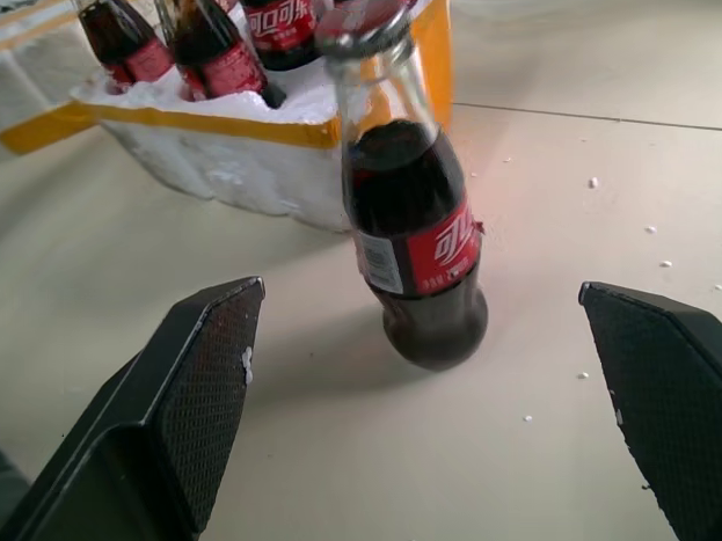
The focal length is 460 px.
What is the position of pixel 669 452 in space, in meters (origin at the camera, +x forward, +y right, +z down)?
(0.072, 0.048, 0.028)

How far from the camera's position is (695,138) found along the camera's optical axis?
29.3cm

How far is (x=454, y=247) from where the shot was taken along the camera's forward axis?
0.172m

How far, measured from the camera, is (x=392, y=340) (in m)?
0.234

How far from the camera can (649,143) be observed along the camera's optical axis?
30.0 centimetres

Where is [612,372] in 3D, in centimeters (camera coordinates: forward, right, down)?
(9.0, 4.9, 2.0)

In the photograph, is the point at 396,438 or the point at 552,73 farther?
the point at 552,73

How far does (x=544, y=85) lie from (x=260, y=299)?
0.346 m

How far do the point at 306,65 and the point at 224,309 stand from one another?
0.984 feet

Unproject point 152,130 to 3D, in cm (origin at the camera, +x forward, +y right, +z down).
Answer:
(31.4, -14.3, -9.7)

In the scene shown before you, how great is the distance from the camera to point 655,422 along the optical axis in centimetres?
7.5

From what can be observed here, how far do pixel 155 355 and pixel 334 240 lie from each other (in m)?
0.253

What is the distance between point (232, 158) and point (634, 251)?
0.243m

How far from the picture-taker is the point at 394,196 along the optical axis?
0.155m

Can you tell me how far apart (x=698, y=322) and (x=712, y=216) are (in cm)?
23.9

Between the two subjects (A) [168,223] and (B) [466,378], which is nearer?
(B) [466,378]

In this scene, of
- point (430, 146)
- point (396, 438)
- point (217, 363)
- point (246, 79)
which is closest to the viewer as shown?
point (217, 363)

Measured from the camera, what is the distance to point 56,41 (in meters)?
0.482

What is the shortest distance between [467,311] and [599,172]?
0.156m

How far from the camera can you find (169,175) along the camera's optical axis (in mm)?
368

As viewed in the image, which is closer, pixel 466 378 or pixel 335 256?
pixel 466 378

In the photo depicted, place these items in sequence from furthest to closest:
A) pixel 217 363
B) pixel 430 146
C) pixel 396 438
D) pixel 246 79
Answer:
pixel 246 79 > pixel 396 438 > pixel 430 146 > pixel 217 363

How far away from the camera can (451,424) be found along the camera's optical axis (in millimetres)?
226
